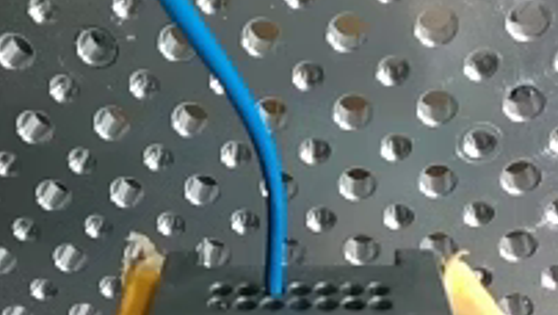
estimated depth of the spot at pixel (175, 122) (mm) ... 207
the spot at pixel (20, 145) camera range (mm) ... 214
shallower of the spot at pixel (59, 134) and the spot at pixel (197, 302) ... spot at pixel (197, 302)
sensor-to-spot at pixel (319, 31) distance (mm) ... 192
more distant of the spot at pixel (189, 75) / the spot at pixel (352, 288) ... spot at pixel (189, 75)
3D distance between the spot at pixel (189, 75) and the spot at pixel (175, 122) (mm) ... 14
